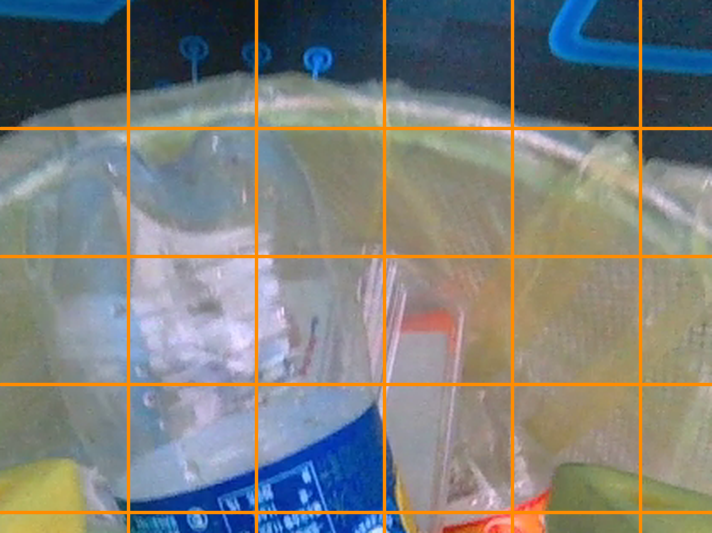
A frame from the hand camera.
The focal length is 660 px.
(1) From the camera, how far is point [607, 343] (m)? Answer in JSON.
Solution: {"value_m": 0.221}
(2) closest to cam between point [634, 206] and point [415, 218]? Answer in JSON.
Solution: {"value": "point [634, 206]"}
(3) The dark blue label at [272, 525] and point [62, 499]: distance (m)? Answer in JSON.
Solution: {"value_m": 0.038}
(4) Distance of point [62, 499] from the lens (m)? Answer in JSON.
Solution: {"value_m": 0.084}
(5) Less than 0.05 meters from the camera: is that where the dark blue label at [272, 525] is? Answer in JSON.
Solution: {"value": false}
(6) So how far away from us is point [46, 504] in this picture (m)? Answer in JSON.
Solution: {"value_m": 0.080}
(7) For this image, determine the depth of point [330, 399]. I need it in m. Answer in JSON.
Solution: {"value_m": 0.126}
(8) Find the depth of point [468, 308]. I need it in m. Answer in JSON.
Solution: {"value_m": 0.257}
